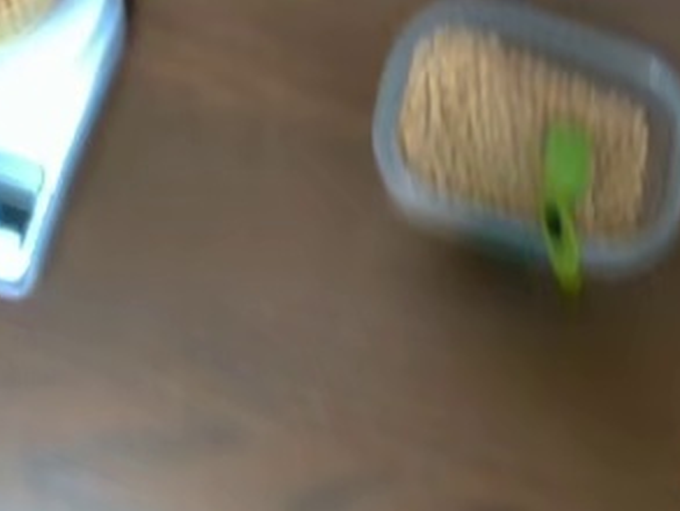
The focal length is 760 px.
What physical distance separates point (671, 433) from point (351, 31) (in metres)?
0.298

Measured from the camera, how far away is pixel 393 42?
1.526 ft

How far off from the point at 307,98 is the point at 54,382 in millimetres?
215

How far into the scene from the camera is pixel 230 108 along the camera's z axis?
1.443 feet

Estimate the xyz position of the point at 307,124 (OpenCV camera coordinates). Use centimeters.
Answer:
(-2.0, -7.7, 44.4)

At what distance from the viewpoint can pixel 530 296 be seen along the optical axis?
0.440 m

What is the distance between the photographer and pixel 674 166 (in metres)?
0.394

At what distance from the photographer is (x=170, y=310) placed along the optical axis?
0.407m

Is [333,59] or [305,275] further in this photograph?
[333,59]

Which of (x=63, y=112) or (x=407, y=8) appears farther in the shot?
(x=407, y=8)

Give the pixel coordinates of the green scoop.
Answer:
[565, 198]

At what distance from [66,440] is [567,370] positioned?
277 mm

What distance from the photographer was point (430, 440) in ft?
1.351

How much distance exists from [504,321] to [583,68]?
0.144 metres

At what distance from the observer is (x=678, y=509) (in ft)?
1.386

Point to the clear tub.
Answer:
(667, 70)

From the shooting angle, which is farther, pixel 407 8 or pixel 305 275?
pixel 407 8

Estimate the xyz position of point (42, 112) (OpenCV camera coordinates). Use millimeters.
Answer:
(-161, -77, 397)

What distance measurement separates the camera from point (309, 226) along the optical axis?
0.430 m
